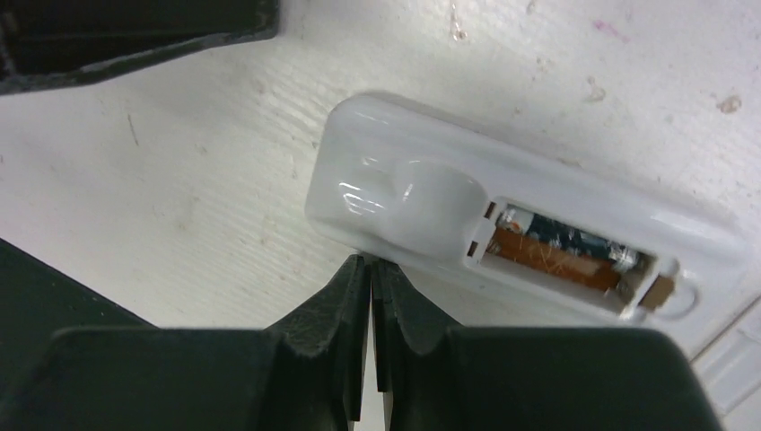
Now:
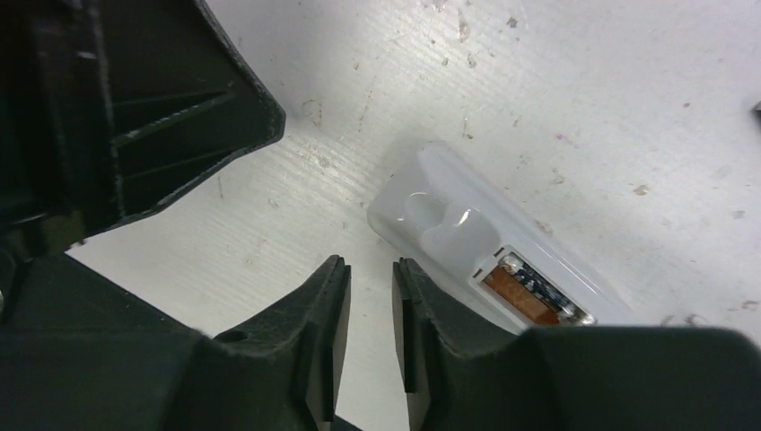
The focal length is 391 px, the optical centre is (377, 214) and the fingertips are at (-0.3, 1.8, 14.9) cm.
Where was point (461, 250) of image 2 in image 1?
[435, 222]
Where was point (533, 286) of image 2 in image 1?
[560, 242]
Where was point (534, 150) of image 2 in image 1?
[556, 50]
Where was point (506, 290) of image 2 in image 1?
[529, 256]
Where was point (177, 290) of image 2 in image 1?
[104, 264]
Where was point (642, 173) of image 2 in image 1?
[734, 77]
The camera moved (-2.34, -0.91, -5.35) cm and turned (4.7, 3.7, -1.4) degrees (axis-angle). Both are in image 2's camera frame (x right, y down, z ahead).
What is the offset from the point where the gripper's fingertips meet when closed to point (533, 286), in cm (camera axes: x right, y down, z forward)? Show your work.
In image 1: (560, 242)
Lens distortion: small
Without the rotation = (560, 242) rotated by (-4.7, -3.7, 1.4) degrees = (531, 277)
Parallax in y = 277 - 286 = -9 px, too small to triangulate
Depth by eye: about 17.2 cm
Right of the camera = (x - centre x) * depth / focal length = (533 - 377) * 17.2 / 391 = 6.9 cm
Down from the camera = (y - centre y) * depth / focal length = (286 - 214) * 17.2 / 391 = 3.2 cm
Offset = (right, down, depth) - fingertips = (6.9, 3.2, 17.2) - (-0.3, 1.8, 14.9) = (7.2, 1.4, 2.3) cm
If I closed now, would that point be between the fingertips? no
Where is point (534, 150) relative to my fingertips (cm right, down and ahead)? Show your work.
In image 1: (556, 50)
Lens distortion: small
Without the rotation = (556, 50) rotated by (-4.7, -3.7, 1.4) degrees = (525, 94)
Parallax in y = 94 - 150 = -56 px
Pixels from centre = 94 - 214 = -120 px
Depth = (focal length * move down - pixels from centre * move ahead) / parallax = (391 * (-0.91) - (-120) * (-5.35)) / (-56) = (-355.81 - 642) / (-56) = -997.81 / (-56) = 17.8 cm
Right of the camera = (x - centre x) * depth / focal length = (534 - 377) * 17.8 / 391 = 7.1 cm
Down from the camera = (y - centre y) * depth / focal length = (150 - 214) * 17.8 / 391 = -2.9 cm
Offset = (right, down, depth) - fingertips = (7.1, -2.9, 17.8) - (-0.3, 1.8, 14.9) = (7.4, -4.7, 2.9) cm
If I closed now, would that point be between the fingertips? no
